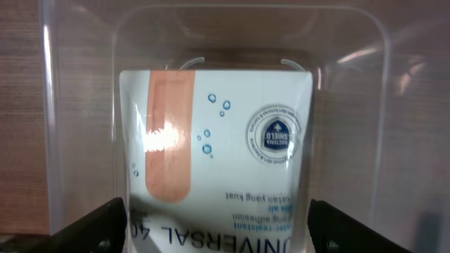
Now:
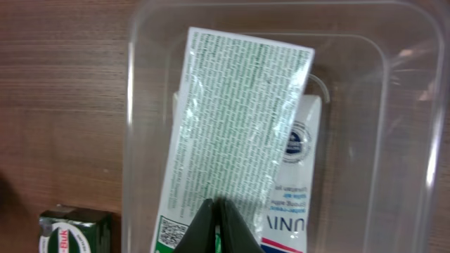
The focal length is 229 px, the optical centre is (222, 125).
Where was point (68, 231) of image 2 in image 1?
out of view
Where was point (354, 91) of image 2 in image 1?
[340, 78]
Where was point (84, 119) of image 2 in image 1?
[18, 124]
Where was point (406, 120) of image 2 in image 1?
[395, 109]
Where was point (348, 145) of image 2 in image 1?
[335, 140]
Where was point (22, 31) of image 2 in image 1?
out of view
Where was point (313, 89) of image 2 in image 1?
hidden
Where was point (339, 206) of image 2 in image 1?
hidden
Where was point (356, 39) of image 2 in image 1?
[340, 19]
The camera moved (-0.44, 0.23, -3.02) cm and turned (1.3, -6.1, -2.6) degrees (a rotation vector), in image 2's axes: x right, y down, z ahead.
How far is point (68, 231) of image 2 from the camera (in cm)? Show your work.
Same point in image 1: out of view, so can't triangulate
Estimated depth ≈ 21.1 cm
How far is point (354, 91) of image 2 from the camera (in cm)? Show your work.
Same point in image 1: (340, 78)
Lens distortion: small
Without the rotation = (340, 78) rotated by (-1.3, 6.1, 2.6) degrees = (374, 87)
Parallax in x = 374 - 354 = 20 px
Pixels from centre = 374 - 222 = 152 px
Depth = (focal length * move right - pixels from centre * move ahead) / parallax = (229 * (-0.44) - 152 * (-3.02)) / 20 = (-100.76 - (-459.04)) / 20 = 358.28 / 20 = 17.9 cm
